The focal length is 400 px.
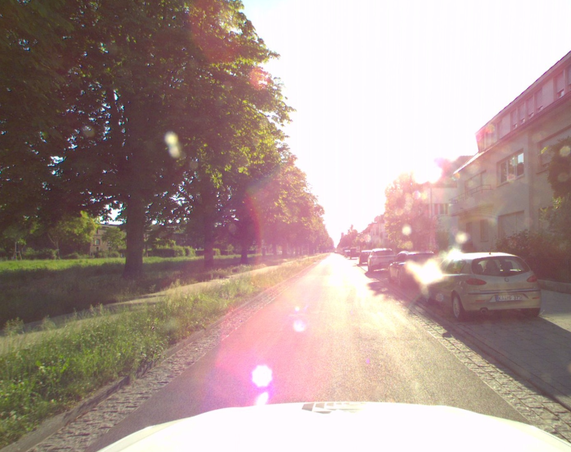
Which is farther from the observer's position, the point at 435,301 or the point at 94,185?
the point at 94,185

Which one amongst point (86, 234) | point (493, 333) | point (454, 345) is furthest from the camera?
point (86, 234)

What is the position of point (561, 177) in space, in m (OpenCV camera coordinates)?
(10.43, -1.79, 14.00)

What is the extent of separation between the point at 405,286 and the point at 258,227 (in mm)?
23065

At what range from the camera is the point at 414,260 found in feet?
47.5

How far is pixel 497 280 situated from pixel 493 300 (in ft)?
1.91

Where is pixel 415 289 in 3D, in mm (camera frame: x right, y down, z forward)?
(4884, 2307, 14148)

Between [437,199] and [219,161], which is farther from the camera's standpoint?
[437,199]

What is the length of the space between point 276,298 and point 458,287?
6.21 meters

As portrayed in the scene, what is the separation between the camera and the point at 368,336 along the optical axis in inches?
261

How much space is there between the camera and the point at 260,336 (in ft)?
23.1

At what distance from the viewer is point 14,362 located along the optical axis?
4.80 m

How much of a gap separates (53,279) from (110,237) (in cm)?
6334

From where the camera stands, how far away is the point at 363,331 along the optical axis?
23.0 ft

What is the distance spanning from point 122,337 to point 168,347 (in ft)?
2.17

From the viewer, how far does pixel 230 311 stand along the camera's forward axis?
9.89 metres

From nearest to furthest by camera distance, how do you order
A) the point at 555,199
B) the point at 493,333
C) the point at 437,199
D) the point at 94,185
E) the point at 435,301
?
the point at 493,333 < the point at 435,301 < the point at 94,185 < the point at 555,199 < the point at 437,199

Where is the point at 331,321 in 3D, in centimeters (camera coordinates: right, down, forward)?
(101, 197, 813)

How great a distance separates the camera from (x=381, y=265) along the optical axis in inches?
1013

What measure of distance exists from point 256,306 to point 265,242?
41714mm

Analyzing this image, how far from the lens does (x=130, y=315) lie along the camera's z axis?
7253 mm

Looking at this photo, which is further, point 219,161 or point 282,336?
point 219,161

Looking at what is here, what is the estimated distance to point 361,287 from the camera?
15.1 meters
